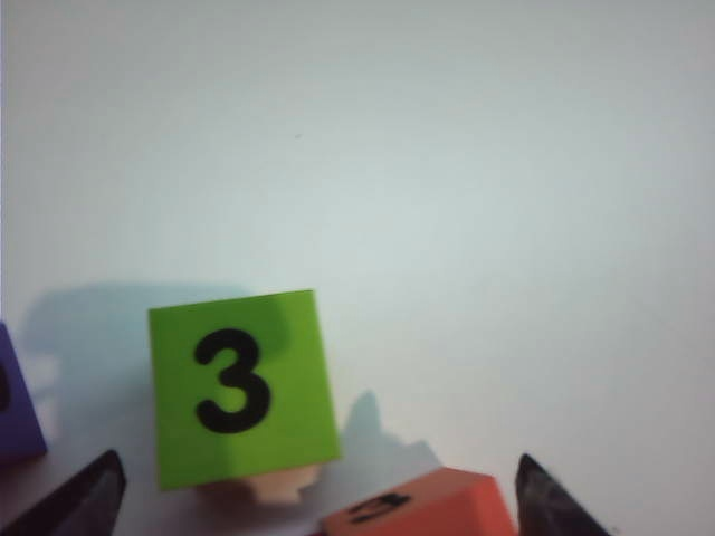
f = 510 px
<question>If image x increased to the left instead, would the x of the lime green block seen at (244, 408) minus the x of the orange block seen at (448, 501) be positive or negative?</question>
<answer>Positive.</answer>
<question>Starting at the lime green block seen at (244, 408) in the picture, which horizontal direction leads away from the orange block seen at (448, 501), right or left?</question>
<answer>Left.</answer>
